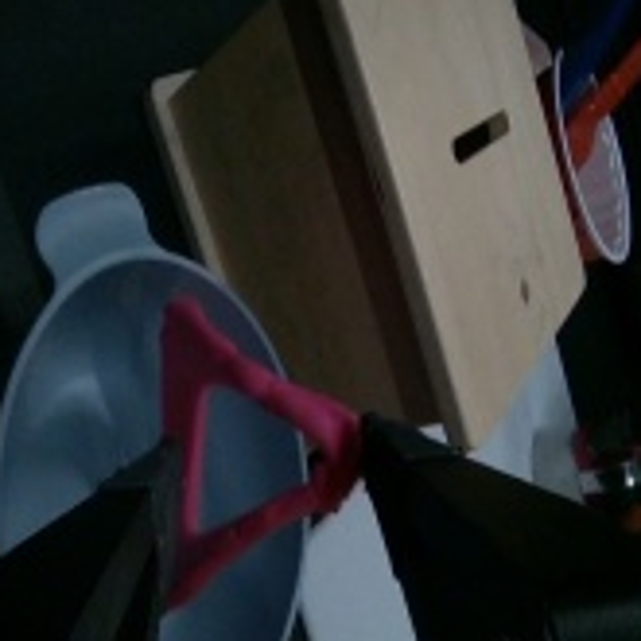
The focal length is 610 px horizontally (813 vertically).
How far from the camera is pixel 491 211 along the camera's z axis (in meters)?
0.25

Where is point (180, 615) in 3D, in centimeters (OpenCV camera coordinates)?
(-5.1, 8.1, 21.5)

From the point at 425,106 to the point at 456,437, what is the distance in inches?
3.50

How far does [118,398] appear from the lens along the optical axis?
8.79 inches

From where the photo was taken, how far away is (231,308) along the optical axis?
8.58 inches

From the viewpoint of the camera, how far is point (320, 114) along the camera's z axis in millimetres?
219

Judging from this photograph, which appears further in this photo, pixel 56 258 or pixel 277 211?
pixel 277 211

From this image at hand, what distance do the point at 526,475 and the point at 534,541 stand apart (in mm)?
399

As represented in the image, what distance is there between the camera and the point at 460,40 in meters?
0.26

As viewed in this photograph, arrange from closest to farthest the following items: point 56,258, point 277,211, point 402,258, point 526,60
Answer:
1. point 56,258
2. point 402,258
3. point 277,211
4. point 526,60

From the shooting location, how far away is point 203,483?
0.777 feet

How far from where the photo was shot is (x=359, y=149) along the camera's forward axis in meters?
0.21

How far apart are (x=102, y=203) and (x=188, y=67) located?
4.72 inches

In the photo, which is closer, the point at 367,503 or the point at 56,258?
the point at 56,258

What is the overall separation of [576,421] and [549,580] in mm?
507

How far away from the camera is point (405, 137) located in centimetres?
21.2

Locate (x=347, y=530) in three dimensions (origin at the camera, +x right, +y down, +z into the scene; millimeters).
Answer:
(14, 80, 309)

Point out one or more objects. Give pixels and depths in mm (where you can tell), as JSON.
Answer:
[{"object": "smooth blue-grey bowl", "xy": [95, 460], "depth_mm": 214}, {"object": "floppy pink dough strip", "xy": [269, 386]}]
